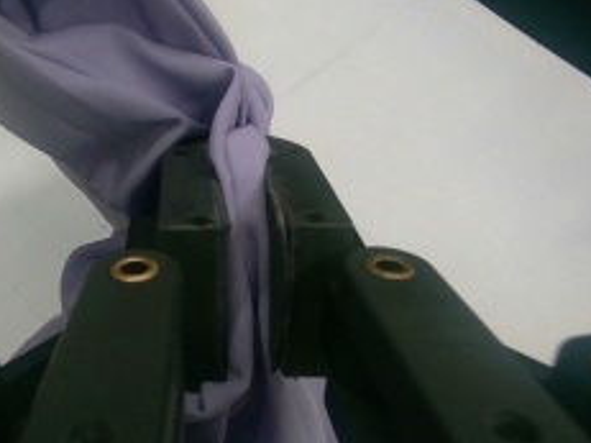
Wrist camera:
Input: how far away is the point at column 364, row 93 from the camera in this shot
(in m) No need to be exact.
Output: 0.43 m
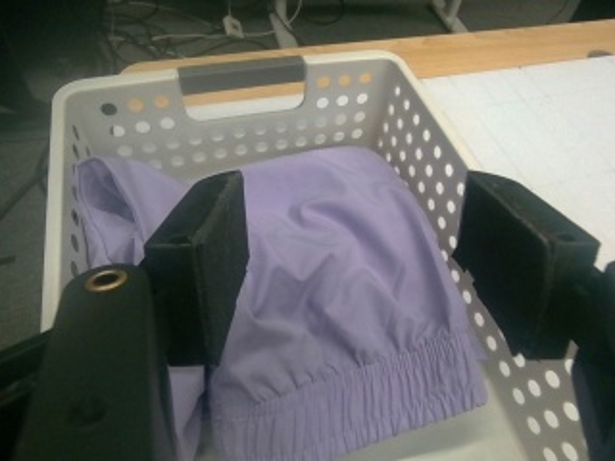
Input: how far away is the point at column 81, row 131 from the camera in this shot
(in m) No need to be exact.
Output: 0.24 m
